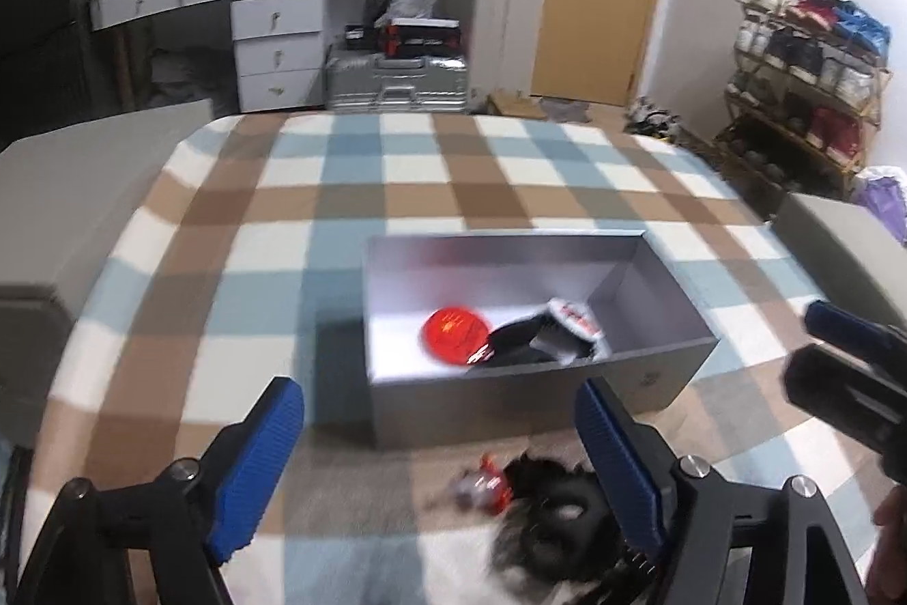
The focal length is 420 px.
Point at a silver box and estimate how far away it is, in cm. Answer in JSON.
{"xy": [428, 402], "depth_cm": 17.1}
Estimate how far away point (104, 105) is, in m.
1.261
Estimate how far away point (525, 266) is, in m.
0.258
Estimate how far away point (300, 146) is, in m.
0.452
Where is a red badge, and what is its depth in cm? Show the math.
Position in the image: (454, 332)
Opposite edges: (433, 314), (474, 352)
Span in the image = sqrt((474 - 433)**2 + (352 - 314)**2) = 56 px
Real span ~ 3.5 cm
Depth = focal length * real span / span in the image = 420 * 3.5 / 56 = 26.2 cm
